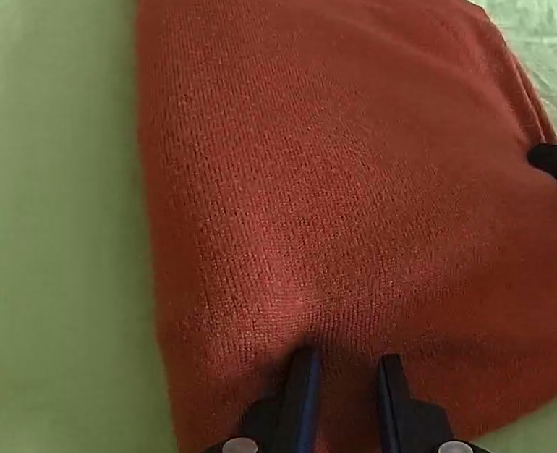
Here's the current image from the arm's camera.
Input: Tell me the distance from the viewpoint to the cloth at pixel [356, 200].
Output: 13.7 centimetres
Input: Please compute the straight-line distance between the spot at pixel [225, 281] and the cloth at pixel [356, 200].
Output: 5.2 centimetres
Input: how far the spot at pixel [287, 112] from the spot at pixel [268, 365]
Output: 8.4 centimetres
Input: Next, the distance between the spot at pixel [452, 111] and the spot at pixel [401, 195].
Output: 7.1 centimetres
